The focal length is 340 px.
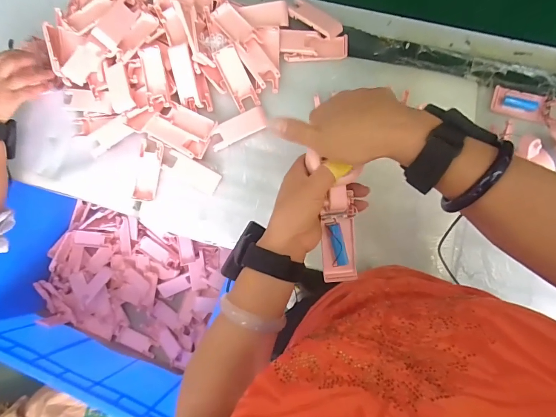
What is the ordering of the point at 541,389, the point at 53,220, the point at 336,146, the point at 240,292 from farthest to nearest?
the point at 53,220
the point at 240,292
the point at 336,146
the point at 541,389

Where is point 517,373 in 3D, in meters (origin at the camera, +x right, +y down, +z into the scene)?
(0.142, 0.098, 0.199)

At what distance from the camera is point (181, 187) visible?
569mm

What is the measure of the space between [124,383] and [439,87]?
32.88 inches

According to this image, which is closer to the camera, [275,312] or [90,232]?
[275,312]

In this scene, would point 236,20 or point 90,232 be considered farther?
point 90,232

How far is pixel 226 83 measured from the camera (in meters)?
0.569

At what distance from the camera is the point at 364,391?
8.82 inches

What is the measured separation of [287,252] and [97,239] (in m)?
0.705

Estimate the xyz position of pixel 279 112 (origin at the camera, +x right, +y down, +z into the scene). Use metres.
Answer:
(0.003, -0.165, 0.577)

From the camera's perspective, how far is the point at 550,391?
0.603 feet

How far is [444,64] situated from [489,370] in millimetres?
510

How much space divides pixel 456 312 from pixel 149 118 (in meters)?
0.532

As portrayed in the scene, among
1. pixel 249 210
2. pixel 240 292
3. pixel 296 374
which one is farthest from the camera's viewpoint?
pixel 249 210

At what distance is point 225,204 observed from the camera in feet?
1.855

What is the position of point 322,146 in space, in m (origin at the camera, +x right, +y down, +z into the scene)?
(0.042, -0.058, 0.315)

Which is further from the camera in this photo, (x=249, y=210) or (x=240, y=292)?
(x=249, y=210)

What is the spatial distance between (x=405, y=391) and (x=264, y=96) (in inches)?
19.06

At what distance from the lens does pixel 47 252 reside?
0.829 m

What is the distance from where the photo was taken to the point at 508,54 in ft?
1.794

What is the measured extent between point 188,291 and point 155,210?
313 millimetres

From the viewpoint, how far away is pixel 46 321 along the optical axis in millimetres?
801

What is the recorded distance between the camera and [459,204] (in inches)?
10.80
